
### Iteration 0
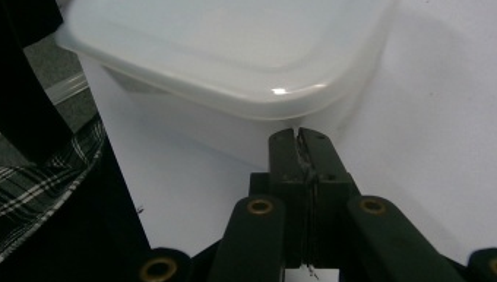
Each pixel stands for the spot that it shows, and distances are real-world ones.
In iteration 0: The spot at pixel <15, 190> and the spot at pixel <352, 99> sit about 223 mm from each other.

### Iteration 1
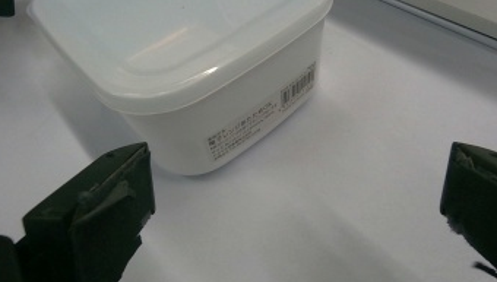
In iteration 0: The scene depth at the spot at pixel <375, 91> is 165 mm.
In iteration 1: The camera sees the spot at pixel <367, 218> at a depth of 140 mm.
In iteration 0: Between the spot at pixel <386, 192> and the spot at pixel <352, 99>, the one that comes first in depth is the spot at pixel <386, 192>.
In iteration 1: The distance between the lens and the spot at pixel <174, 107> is 112 mm.
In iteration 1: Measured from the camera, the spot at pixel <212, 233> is 146 mm away.
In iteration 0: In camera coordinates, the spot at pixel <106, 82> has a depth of 204 mm.
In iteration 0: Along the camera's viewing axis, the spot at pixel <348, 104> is 164 mm out.
